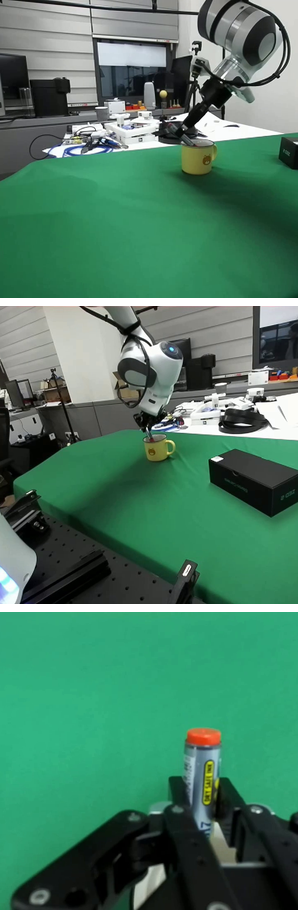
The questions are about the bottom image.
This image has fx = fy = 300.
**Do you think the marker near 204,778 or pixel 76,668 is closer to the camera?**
The marker near 204,778.

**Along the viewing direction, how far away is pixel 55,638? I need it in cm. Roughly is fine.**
36 cm.

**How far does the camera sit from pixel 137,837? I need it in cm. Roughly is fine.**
11 cm.

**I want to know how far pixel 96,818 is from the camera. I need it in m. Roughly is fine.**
0.28 m.

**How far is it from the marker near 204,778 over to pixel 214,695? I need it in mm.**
187 mm.

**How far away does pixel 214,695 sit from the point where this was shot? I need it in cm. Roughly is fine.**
32 cm.

